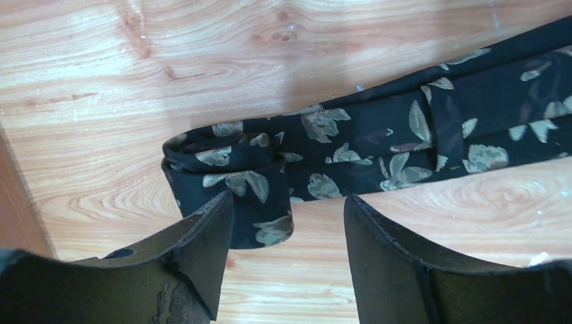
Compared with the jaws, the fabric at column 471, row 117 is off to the right.
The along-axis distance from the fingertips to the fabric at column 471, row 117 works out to 3.0 cm.
